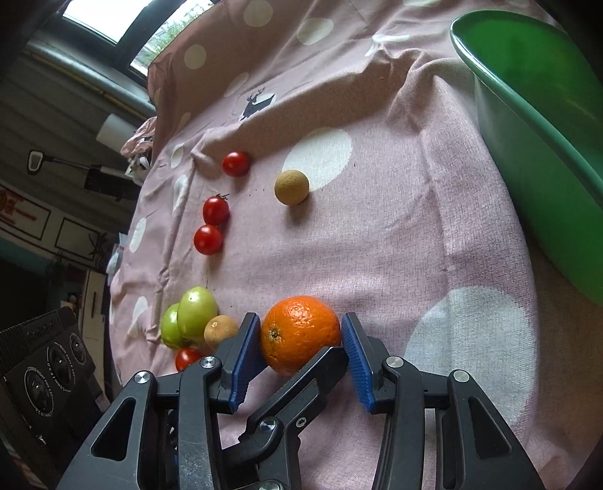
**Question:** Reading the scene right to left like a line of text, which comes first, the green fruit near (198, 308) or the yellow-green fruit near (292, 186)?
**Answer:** the yellow-green fruit

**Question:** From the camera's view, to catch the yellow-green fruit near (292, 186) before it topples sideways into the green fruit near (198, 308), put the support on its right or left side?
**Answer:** left

